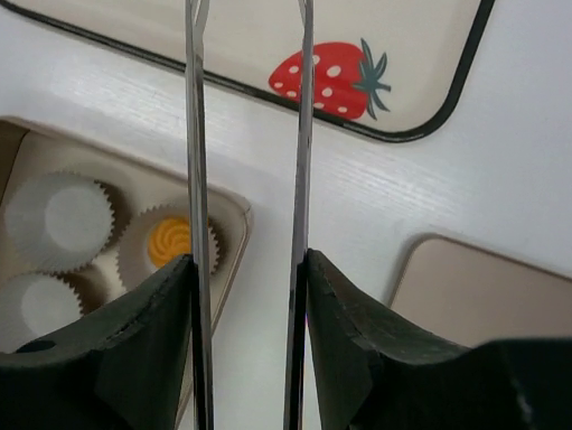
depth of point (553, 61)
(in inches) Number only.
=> 12.7
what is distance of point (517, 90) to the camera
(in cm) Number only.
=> 32.2
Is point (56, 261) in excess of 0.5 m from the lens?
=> Nope
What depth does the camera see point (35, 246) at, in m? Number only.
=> 0.306
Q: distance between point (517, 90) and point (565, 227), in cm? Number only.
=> 10.7
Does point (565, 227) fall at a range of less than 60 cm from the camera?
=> Yep
